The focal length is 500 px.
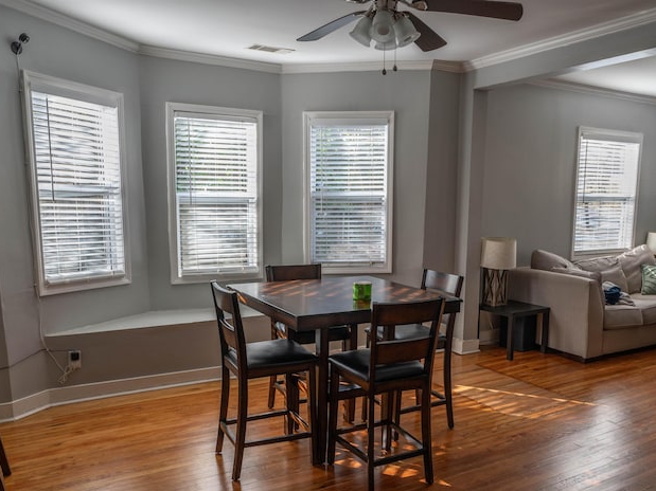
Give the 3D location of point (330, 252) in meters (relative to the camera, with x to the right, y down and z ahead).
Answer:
(0.02, 0.06, 4.69)

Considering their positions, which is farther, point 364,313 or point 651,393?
point 651,393

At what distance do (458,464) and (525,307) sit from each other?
7.84 ft

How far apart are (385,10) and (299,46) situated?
1853 mm

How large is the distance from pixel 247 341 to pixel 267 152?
1.70 meters

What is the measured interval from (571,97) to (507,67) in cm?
169

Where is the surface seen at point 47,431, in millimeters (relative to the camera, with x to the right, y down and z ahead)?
(-1760, 1165, 3135)

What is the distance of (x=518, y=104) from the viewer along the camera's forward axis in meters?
5.09

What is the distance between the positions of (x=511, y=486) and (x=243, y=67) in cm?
376

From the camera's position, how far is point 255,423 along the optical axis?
325 cm

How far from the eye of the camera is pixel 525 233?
17.4ft

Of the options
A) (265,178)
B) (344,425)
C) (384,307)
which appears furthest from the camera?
(265,178)

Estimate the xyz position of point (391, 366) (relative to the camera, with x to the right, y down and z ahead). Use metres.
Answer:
(0.33, 0.62, 2.57)

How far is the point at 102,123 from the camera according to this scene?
3.77 metres

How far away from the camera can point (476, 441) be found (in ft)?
9.88

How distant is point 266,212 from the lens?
4.62 meters

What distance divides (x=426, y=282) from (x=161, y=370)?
2147 mm

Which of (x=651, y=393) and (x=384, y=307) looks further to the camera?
(x=651, y=393)

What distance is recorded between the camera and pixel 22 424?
3.21 metres

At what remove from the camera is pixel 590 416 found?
3.38m

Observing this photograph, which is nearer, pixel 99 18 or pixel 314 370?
pixel 314 370

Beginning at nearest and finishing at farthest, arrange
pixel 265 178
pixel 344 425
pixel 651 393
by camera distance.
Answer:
pixel 344 425 < pixel 651 393 < pixel 265 178

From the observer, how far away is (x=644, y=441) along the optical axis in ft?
9.89
